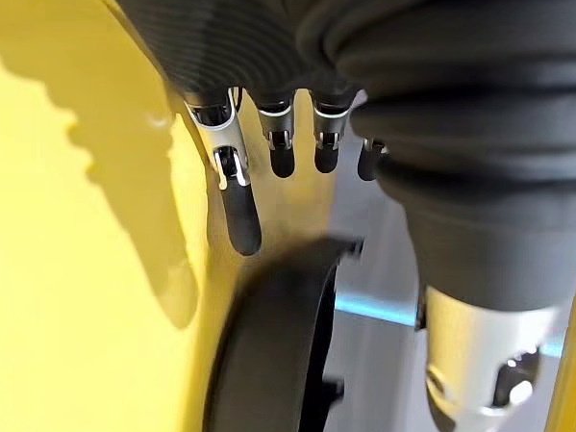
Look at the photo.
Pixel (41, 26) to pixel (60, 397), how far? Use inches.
3.2 in.
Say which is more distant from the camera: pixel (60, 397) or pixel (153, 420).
Pixel (153, 420).
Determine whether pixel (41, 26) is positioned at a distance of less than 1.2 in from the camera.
Nope.
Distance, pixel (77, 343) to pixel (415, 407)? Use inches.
28.5 in.
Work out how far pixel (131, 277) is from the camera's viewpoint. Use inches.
3.5 in.
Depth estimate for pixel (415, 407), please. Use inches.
23.8 in.
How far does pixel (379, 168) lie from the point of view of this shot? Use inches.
2.6 in.
